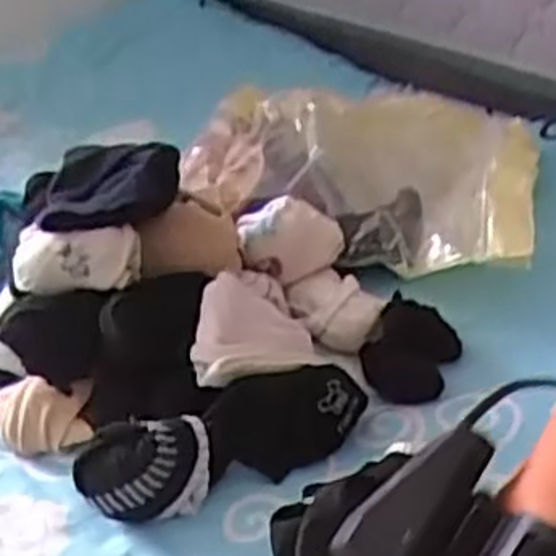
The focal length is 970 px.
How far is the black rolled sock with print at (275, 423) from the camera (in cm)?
59.1
